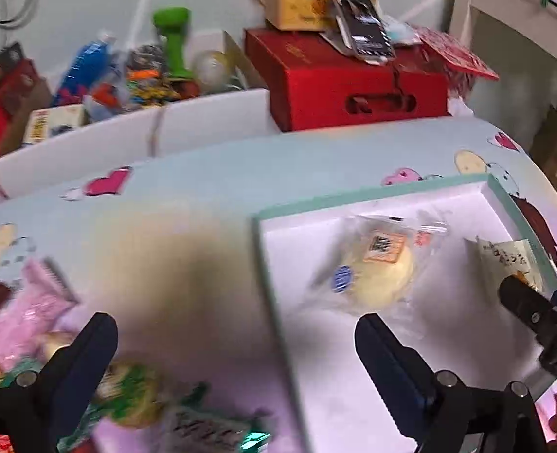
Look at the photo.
Operator: how far is it pixel (433, 291) to pixel (15, 234)
Use centimeters. Leave out the unit.
Robot: 42.9
Operator: What distance is pixel (433, 291) from the camera at (centimeters)? Leave out the unit.
Robot: 23.1
Operator: Pixel (314, 148) and pixel (165, 234): which of them is farther from the lens?
Robot: pixel (314, 148)
Operator: i need the depth for pixel (249, 307)
Use centimeters. Leave out the unit.
Robot: 22.1
Operator: Pixel (15, 234) closer than 54 cm to the lens? (yes/no)
Robot: yes
Operator: For this image, determine the depth of pixel (211, 205). Use centimeters. Leave out the unit.
Robot: 27.9
Operator: how far apart pixel (165, 234) and pixel (314, 148)
Use centimeters. Leave out the unit.
Robot: 19.6
Operator: How far is pixel (355, 409) from me, looking through this camera (centimeters)? Leave out the unit.
Robot: 17.5
